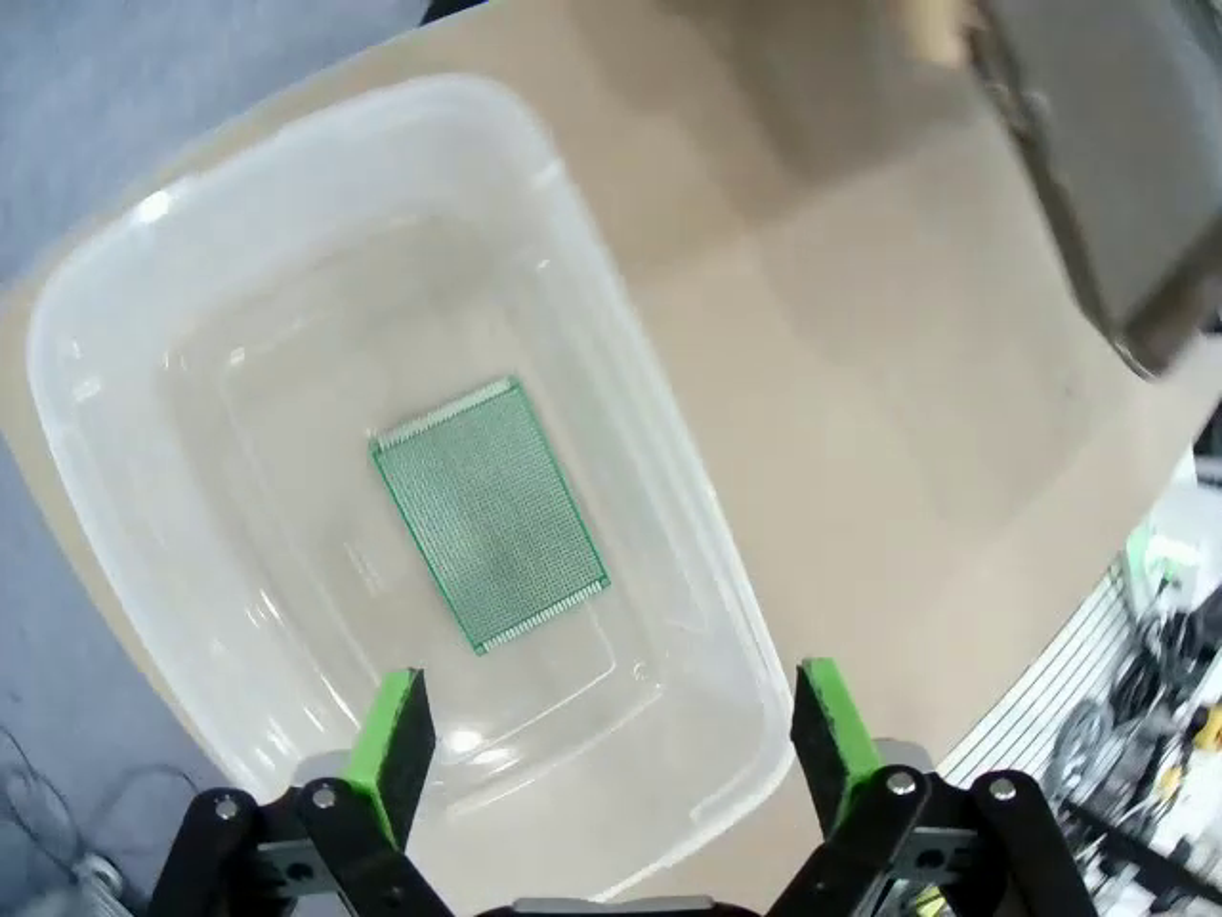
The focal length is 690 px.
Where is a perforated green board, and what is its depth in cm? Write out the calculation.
Pixel: (472, 476)
Edge pixels: (439, 407), (545, 619)
Span in pixels = √((545 - 439)² + (619 - 407)²) = 237 px
Real span ≈ 12.0 cm
Distance = focal length · real span / span in pixels = 690 · 12.0 / 237 = 34.9 cm
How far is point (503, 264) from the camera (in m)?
0.325
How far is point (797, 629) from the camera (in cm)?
40.3
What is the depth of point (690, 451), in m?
0.258
